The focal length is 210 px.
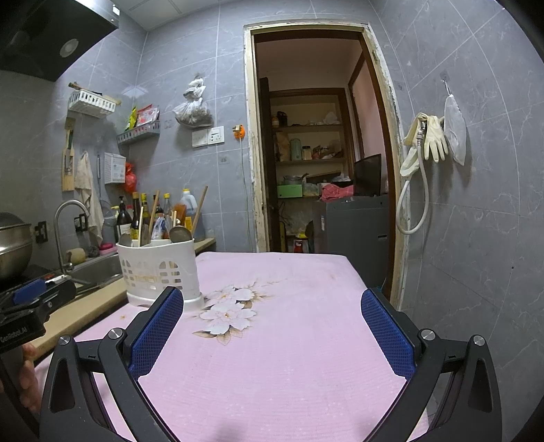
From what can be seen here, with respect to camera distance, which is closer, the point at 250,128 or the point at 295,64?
the point at 250,128

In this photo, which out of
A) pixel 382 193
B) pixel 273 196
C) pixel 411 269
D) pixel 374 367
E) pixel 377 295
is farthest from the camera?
pixel 273 196

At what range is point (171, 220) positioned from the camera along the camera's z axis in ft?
2.974

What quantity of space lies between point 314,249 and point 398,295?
3.114 feet

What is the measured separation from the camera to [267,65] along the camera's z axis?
187.1 cm

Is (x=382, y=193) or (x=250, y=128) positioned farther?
(x=382, y=193)

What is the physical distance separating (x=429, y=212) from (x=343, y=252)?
639mm

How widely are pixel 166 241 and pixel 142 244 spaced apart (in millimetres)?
58

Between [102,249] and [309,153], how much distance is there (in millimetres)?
2040

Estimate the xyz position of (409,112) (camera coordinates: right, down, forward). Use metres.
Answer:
(0.705, -0.563, 0.823)

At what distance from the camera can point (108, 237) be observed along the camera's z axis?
2.798ft

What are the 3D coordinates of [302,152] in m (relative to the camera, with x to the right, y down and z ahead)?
(0.322, -0.727, 2.185)

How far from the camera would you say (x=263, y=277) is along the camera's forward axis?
1.596ft

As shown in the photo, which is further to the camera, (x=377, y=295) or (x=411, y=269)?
(x=411, y=269)

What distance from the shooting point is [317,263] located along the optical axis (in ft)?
1.798

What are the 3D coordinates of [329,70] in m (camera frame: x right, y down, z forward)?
(0.650, -1.690, 1.904)

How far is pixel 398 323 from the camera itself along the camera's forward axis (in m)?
0.071

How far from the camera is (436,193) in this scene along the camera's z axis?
74.4 cm

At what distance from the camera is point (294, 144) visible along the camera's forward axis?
2.185 m

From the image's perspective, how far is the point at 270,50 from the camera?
1.608 metres

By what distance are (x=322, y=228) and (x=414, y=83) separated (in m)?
1.102

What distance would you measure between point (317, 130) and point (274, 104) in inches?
22.60

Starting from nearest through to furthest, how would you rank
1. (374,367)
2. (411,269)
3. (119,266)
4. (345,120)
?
(374,367) → (119,266) → (411,269) → (345,120)
